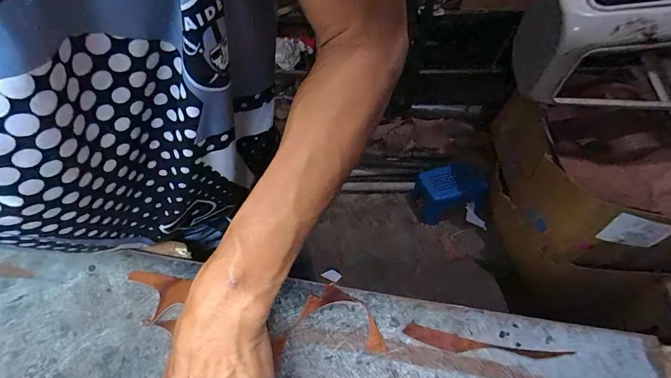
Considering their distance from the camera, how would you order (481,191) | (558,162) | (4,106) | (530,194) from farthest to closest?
(481,191), (530,194), (558,162), (4,106)

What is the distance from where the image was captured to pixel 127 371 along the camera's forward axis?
315 mm

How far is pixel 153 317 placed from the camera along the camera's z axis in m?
0.34

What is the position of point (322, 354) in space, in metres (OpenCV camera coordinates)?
(-0.013, 0.157, 0.328)

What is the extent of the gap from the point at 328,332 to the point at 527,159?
1208 millimetres

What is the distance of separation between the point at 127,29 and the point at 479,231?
149.9 cm

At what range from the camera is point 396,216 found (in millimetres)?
1566

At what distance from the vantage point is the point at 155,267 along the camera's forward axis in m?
0.37

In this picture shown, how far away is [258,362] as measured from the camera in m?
0.24

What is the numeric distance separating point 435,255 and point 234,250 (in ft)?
4.31

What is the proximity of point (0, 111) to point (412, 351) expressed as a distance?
343mm

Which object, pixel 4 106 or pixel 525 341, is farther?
pixel 525 341

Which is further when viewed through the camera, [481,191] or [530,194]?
[481,191]

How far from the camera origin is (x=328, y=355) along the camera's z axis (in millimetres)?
328

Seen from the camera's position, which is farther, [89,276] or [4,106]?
[89,276]

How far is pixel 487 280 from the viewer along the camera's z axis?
1.35 m

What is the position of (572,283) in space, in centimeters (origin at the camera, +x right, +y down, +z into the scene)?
(72.6, 29.1, 111.9)

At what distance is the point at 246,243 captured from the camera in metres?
0.24

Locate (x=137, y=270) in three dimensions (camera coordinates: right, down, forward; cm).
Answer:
(-21.9, 9.0, 37.0)

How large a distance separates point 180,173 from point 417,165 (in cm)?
147.2

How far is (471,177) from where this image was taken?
159.0 centimetres

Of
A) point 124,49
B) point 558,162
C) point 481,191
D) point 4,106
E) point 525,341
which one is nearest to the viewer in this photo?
point 4,106

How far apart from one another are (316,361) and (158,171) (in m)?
0.23
